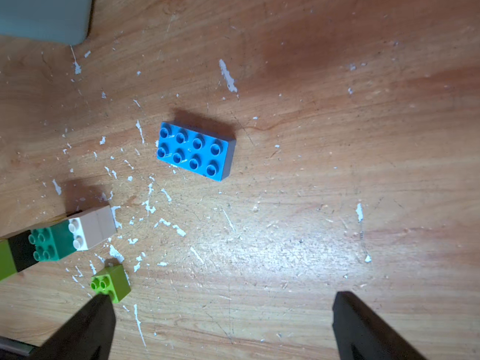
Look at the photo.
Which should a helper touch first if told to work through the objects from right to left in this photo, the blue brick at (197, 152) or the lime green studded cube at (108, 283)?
the blue brick
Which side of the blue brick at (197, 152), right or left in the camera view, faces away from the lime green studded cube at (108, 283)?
right
